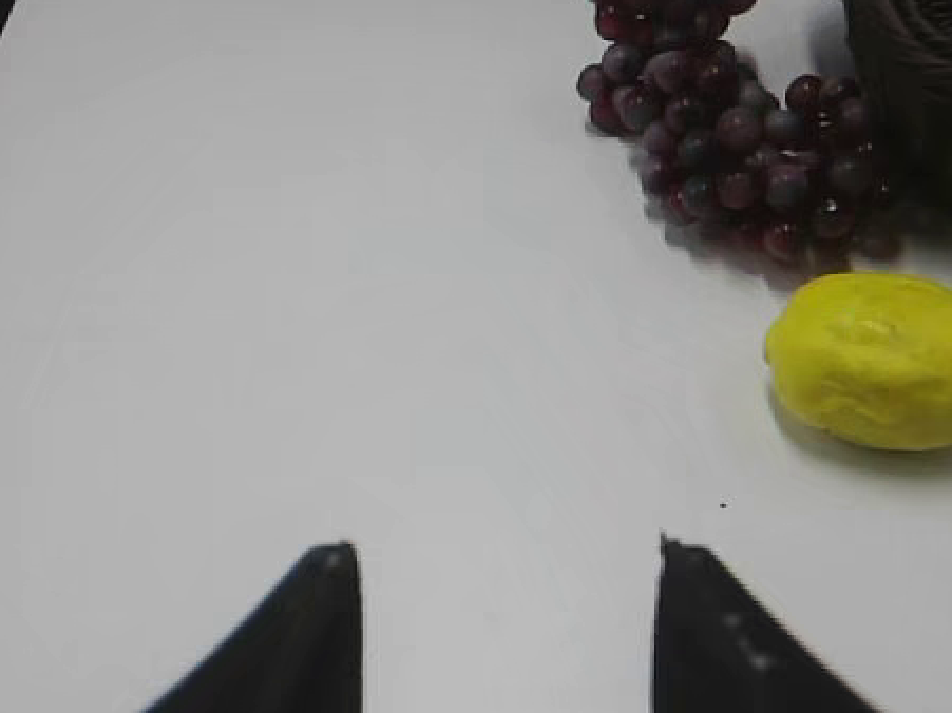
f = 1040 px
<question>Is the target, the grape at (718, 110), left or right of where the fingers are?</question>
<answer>right</answer>
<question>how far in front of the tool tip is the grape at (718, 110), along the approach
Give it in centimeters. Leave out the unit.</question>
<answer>38.5</answer>
